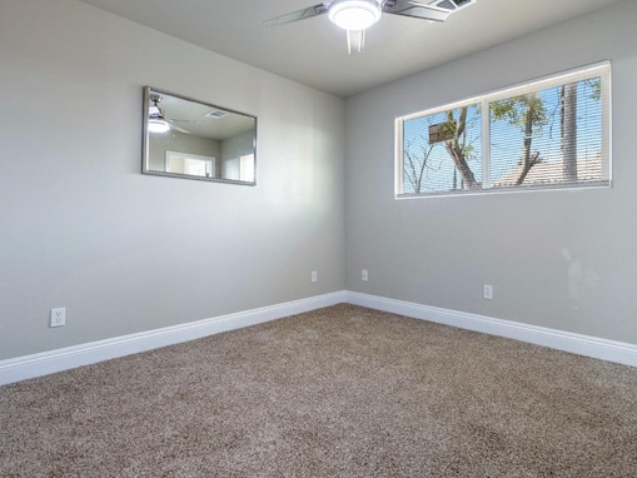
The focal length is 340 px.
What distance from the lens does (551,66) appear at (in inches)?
100

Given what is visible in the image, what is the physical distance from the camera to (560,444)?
1442 mm

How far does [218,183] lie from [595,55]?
3.21 meters

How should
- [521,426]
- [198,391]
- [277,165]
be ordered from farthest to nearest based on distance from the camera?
[277,165] > [198,391] > [521,426]

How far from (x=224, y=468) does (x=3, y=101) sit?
2.53 m

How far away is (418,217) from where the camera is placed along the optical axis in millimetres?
3500

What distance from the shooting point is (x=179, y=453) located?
1.50m

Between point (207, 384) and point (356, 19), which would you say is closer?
point (356, 19)

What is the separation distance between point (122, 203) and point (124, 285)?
633 mm

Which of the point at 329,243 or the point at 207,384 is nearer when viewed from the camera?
the point at 207,384

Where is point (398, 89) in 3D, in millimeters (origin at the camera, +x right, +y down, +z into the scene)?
(900, -1664, 3634)

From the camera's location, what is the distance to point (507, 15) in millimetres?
2385

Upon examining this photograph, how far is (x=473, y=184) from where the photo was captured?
3.11 m

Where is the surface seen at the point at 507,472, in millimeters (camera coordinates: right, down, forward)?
(750, 919, 1295)

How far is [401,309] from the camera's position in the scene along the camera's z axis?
3.67 meters

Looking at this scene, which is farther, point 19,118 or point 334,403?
point 19,118

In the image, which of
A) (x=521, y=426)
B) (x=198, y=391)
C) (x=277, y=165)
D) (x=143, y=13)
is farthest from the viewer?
(x=277, y=165)

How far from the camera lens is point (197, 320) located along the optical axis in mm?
3074

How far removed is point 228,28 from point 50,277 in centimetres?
224

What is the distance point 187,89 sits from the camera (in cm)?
295

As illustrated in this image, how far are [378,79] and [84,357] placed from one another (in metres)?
3.64

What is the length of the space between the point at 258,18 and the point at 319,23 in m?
0.46

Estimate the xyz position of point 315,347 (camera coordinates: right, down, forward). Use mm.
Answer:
(-9, 873, 2744)
